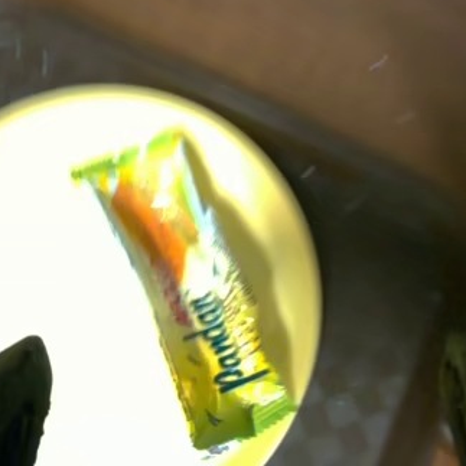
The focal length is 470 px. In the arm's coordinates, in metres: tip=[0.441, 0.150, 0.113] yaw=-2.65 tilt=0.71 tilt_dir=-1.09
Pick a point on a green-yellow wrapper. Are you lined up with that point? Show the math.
Green-yellow wrapper: pixel (235, 400)
Going straight down, the gripper lands at: (234, 358)
Error right in the image ≈ 0.000 m
Error up in the image ≈ -0.016 m
Image right, in the arm's axes = (cos(yaw), sin(yaw)) = (cos(-2.65), sin(-2.65)) = (-0.882, -0.472)
Image up, in the arm's axes = (-sin(yaw), cos(yaw)) = (0.472, -0.882)
Move = error right × image right + error up × image up = 0.000 × (-0.882, -0.472) + (-0.016) × (0.472, -0.882) = (-0.008, 0.014) m
Goal = tip + move = (0.441, 0.150) + (-0.008, 0.014) = (0.433, 0.164) m
Distance to move = √((-0.008)² + 0.014²) = 0.016 m
Lined up (within 0.02 m)? 0.016 < 0.02, so yes
